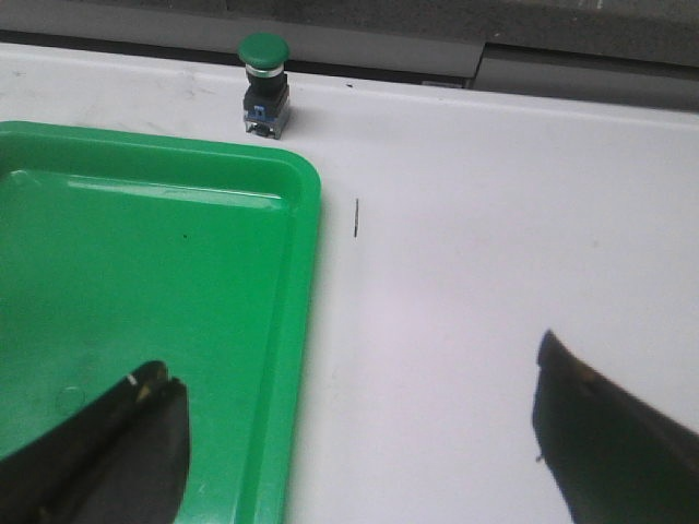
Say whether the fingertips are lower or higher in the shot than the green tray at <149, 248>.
Lower
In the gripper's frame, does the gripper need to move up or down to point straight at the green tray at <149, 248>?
Down
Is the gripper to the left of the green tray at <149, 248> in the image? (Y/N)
N
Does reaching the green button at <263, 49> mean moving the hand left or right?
Left
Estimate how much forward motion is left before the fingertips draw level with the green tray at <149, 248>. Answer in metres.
0.257 metres
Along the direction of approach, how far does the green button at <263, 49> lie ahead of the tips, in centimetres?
33.4 centimetres
